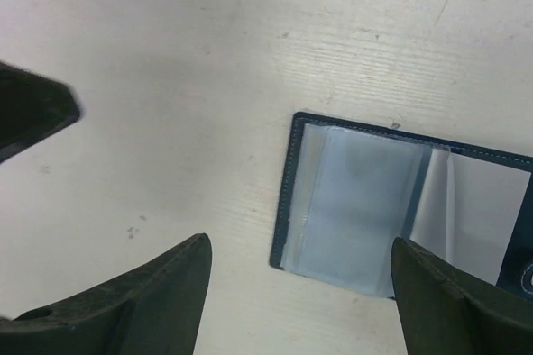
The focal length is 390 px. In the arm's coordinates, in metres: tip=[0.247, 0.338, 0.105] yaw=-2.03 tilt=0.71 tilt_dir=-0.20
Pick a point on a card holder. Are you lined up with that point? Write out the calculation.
Card holder: pixel (381, 183)
Spot straight below the gripper: (333, 199)
Error right in the image ≈ 0.027 m
Error up in the image ≈ 0.011 m
Image right, in the arm's axes = (cos(yaw), sin(yaw)) = (cos(-2.03), sin(-2.03)) = (-0.443, -0.896)
Image up, in the arm's axes = (-sin(yaw), cos(yaw)) = (0.896, -0.443)
Move = error right × image right + error up × image up = 0.027 × (-0.443, -0.896) + 0.011 × (0.896, -0.443) = (-0.002, -0.029) m
Target = tip + move = (0.247, 0.338) + (-0.002, -0.029) = (0.245, 0.309) m
Length of the move = √((-0.002)² + (-0.029)²) = 0.029 m
Lined up (within 0.02 m)? 0.029 ≥ 0.02, so no
